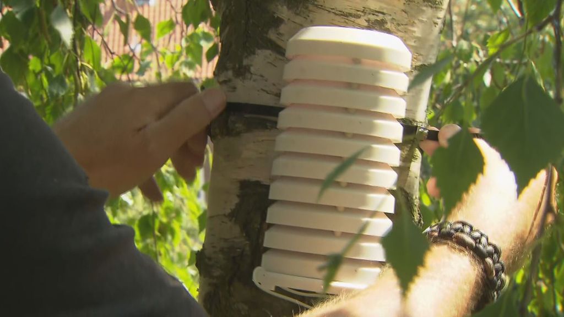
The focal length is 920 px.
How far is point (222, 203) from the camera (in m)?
0.947
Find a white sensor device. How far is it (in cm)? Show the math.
Pixel: (318, 143)
Endpoints: (302, 304), (356, 28)
Apparent span = √((356 − 302)² + (304 − 28)²) = 281 px
Physical span ≈ 25.3 cm
Depth = focal length × physical span ÷ apparent span = 920 × 25.3 ÷ 281 = 82.8 cm
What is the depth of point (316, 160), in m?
0.829
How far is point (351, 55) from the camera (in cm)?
81.3
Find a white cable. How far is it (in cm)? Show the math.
Pixel: (285, 297)
Endpoints: (256, 285), (311, 308)
Apparent span = √((311 − 256)² + (308 − 285)²) = 60 px
Physical span ≈ 5.6 cm
Depth = focal length × physical span ÷ apparent span = 920 × 5.6 ÷ 60 = 85.9 cm
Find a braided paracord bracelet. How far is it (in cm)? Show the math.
Pixel: (478, 249)
Endpoints: (446, 222), (502, 288)
Apparent span = √((502 − 446)² + (288 − 222)²) = 87 px
Physical span ≈ 7.8 cm
Depth = focal length × physical span ÷ apparent span = 920 × 7.8 ÷ 87 = 82.5 cm
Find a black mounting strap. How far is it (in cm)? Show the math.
Pixel: (277, 111)
Endpoints: (227, 107), (477, 136)
Apparent span = √((477 − 227)² + (136 − 107)²) = 252 px
Physical span ≈ 25.0 cm
Depth = focal length × physical span ÷ apparent span = 920 × 25.0 ÷ 252 = 91.3 cm
